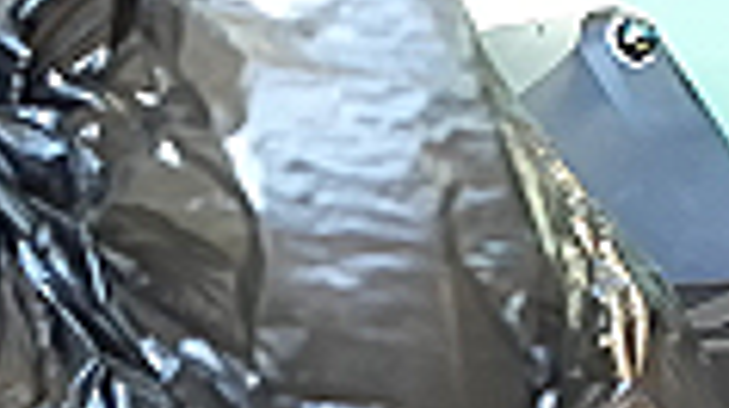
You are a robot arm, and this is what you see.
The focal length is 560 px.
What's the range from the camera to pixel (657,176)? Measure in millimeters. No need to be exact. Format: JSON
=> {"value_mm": 588}
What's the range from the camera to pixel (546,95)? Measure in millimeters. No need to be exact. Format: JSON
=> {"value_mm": 564}
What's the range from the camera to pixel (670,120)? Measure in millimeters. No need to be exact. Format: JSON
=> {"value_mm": 585}
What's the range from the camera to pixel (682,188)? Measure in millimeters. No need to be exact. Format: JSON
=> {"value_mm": 601}
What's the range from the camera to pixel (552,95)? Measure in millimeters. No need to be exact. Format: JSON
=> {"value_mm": 563}
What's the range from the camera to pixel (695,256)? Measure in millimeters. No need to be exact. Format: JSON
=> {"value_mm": 599}
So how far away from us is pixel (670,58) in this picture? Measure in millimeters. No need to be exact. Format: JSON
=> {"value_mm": 572}
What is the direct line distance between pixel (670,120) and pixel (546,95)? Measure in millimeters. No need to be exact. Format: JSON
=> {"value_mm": 128}
